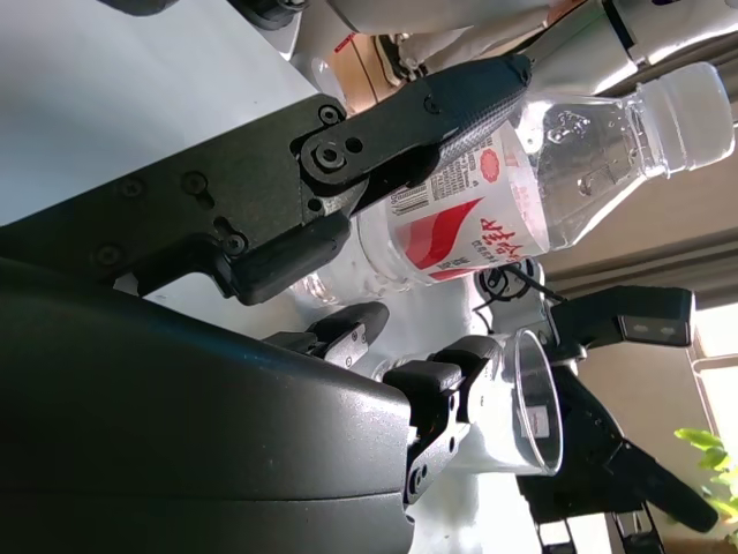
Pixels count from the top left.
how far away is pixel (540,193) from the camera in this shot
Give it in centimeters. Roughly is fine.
16 cm from the camera.
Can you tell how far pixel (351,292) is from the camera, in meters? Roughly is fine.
About 0.21 m.
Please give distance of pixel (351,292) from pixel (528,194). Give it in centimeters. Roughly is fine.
~9 cm
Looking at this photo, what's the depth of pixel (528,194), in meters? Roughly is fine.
Somewhere near 0.16 m.
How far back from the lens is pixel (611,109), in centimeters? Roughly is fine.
Close to 15 cm.
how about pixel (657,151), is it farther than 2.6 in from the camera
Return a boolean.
true
